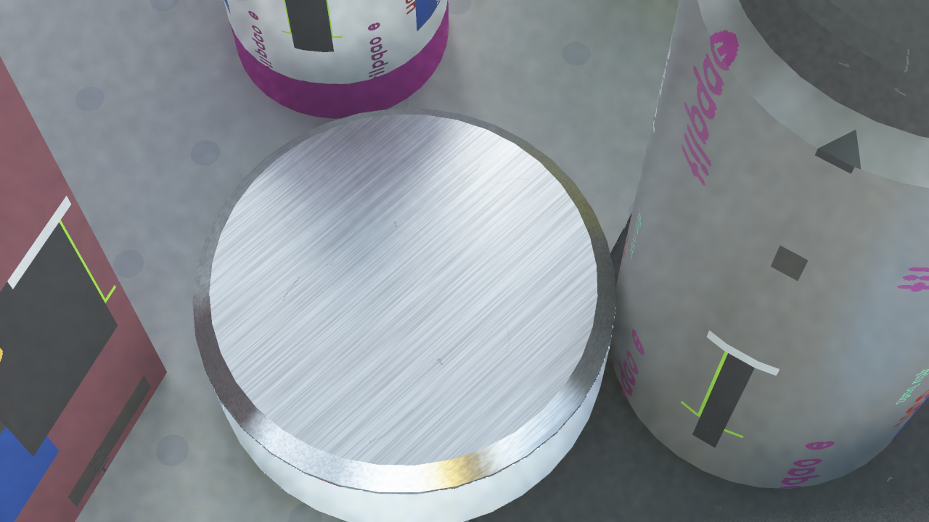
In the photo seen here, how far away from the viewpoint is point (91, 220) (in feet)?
1.064

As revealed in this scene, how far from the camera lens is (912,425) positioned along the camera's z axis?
0.303m

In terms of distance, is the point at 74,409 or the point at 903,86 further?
the point at 74,409

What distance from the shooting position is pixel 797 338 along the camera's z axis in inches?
8.86

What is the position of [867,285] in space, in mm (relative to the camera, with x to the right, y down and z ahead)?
(58, 4, 203)

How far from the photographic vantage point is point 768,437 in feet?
0.870

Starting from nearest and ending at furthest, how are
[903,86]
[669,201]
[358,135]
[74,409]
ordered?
[903,86] → [669,201] → [74,409] → [358,135]

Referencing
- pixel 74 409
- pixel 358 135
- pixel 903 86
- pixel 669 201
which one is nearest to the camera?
pixel 903 86

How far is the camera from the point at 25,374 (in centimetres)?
24.4

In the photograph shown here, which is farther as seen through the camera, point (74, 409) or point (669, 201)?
point (74, 409)

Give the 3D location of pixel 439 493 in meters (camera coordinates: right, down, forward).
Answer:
(-0.005, 0.044, 0.266)

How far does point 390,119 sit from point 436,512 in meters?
0.082

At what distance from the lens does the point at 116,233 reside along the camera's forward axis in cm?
32.3

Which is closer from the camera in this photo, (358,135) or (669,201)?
(669,201)

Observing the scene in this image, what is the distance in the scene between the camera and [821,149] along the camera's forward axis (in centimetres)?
17.9

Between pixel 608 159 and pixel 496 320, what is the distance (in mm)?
72

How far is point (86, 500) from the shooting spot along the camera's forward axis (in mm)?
293

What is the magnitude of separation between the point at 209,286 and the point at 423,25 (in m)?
0.083

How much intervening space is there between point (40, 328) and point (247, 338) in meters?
0.044

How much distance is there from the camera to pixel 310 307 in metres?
0.276

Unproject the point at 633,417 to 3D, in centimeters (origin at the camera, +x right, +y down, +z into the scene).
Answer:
(3.7, 3.4, 30.4)

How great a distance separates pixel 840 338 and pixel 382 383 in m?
0.090

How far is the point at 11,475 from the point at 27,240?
0.053 meters
